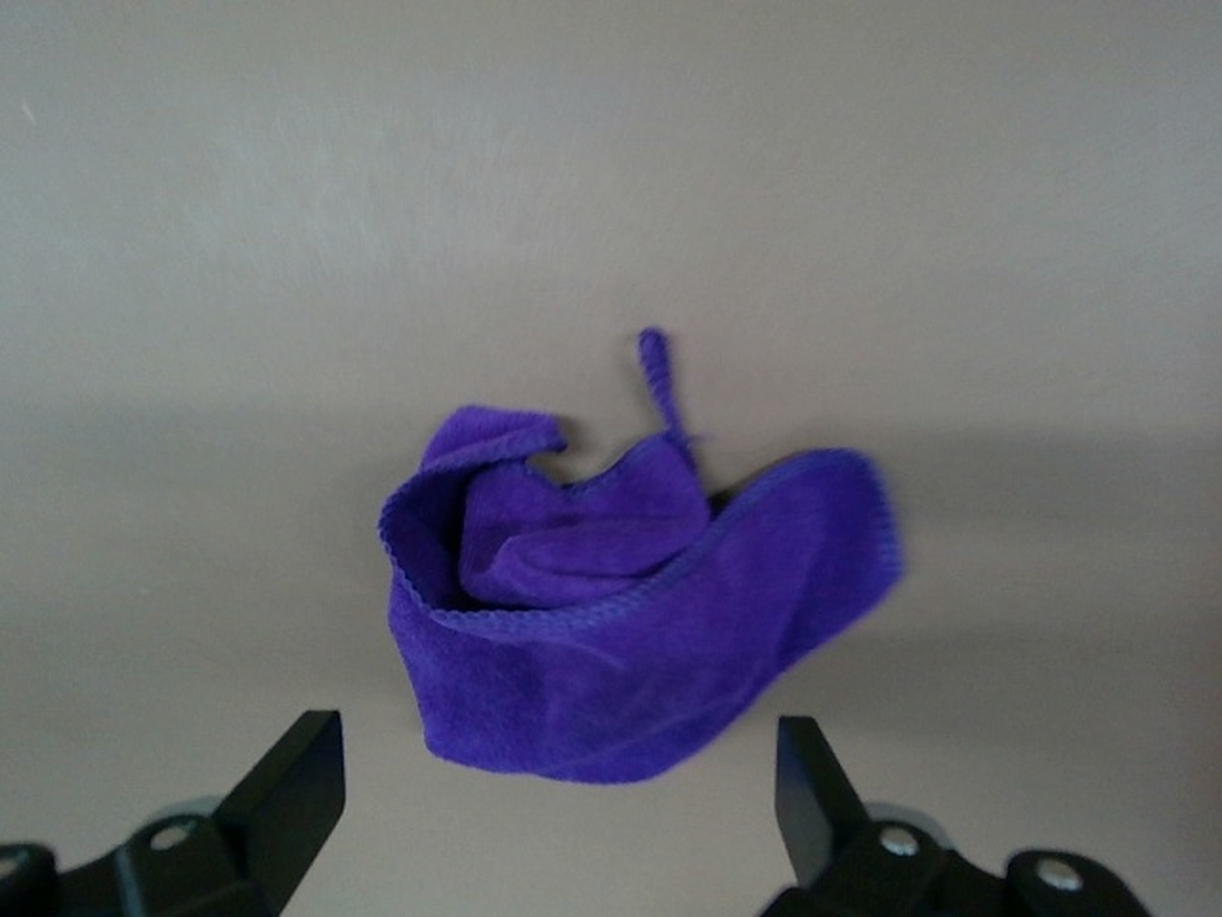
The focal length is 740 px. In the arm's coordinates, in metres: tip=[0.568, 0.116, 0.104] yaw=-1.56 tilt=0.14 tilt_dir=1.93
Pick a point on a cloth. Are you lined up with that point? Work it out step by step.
Cloth: at (587, 625)
Going straight down, the gripper lands at: (596, 647)
Gap right in the image ≈ -0.003 m
Gap up in the image ≈ 0.008 m
Image right, in the arm's axes = (cos(yaw), sin(yaw)) = (cos(-1.56), sin(-1.56)) = (0.011, -1.000)
Image up, in the arm's axes = (-sin(yaw), cos(yaw)) = (1.000, 0.011)
Move = gap right × image right + gap up × image up = -0.003 × (0.011, -1.000) + 0.008 × (1.000, 0.011) = (0.008, 0.003) m
New position = tip + move = (0.568, 0.116) + (0.008, 0.003) = (0.576, 0.119) m
Distance to move = √(0.008² + 0.003²) = 0.009 m
Lined up (within 0.02 m)? 0.009 < 0.02, so yes
